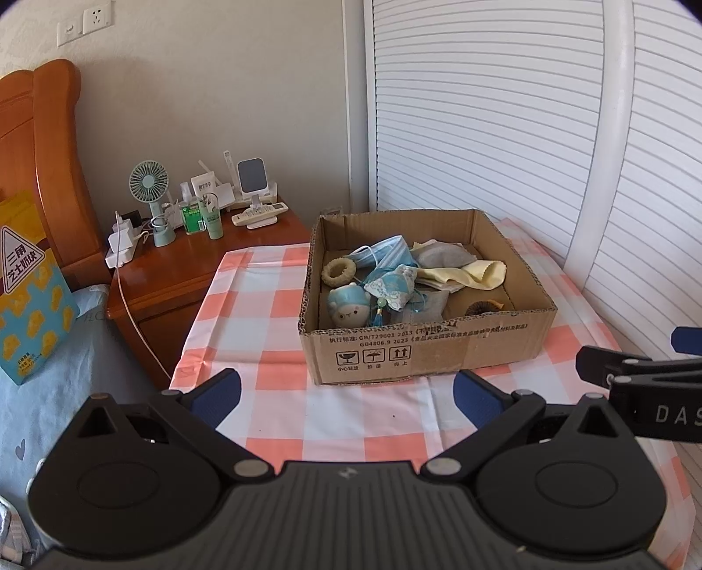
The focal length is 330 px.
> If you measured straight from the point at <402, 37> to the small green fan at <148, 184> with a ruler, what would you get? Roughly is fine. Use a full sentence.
From the point at <402, 37> to the small green fan at <148, 184> it is 731 mm.
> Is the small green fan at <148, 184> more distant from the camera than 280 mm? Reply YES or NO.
YES.
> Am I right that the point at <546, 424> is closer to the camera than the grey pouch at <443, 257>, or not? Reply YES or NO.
YES.
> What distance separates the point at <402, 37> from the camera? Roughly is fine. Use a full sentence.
The point at <402, 37> is at a depth of 644 mm.
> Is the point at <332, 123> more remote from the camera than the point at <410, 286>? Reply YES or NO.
YES.
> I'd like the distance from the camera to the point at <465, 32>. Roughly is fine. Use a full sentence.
The camera depth at the point at <465, 32> is 477 mm.
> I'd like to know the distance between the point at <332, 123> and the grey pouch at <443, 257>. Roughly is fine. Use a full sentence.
The 3D distance between the point at <332, 123> and the grey pouch at <443, 257> comes to 733 mm.
